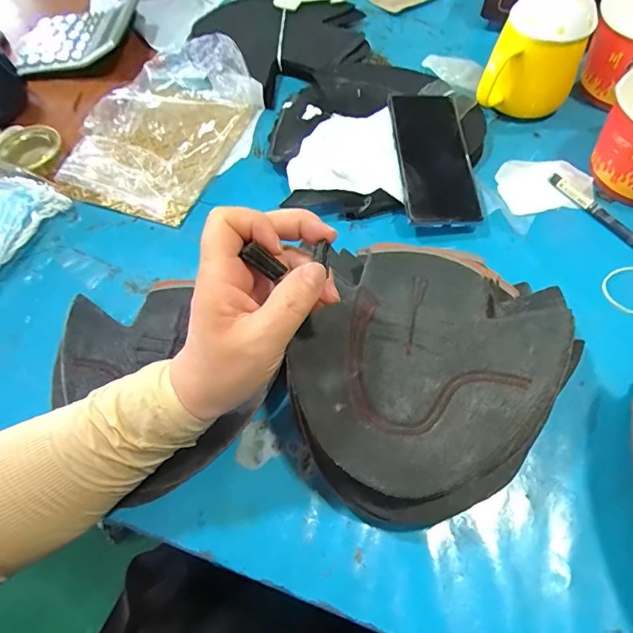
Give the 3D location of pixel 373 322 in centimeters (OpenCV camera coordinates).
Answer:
(3.9, 0.4, 30.6)

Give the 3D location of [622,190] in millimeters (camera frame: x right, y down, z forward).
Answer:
(292, -120, 423)

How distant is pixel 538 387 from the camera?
279mm

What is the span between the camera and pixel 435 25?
24.29 inches

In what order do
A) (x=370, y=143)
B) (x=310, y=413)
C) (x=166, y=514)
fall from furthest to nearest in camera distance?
(x=370, y=143)
(x=166, y=514)
(x=310, y=413)

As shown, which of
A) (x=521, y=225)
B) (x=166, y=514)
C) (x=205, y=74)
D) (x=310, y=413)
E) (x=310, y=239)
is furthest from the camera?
(x=205, y=74)

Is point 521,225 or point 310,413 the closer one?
point 310,413

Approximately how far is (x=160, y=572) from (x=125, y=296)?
0.268m

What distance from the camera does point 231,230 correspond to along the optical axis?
0.238m

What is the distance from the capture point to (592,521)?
297 mm

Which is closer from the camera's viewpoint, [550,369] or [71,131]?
[550,369]

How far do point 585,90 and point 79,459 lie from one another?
0.622m

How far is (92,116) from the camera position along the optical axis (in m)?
0.524

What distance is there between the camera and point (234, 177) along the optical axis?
1.611 feet

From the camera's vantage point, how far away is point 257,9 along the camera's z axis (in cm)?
62.3

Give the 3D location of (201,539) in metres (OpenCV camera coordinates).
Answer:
(-0.080, 0.154, 0.306)

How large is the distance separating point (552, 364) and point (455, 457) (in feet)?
0.294

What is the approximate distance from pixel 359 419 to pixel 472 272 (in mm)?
139

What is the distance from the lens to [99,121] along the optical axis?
1.715 feet

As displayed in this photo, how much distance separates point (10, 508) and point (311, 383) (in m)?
0.197

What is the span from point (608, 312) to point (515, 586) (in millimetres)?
234

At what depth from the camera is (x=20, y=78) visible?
635 mm

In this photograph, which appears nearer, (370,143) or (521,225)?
(521,225)
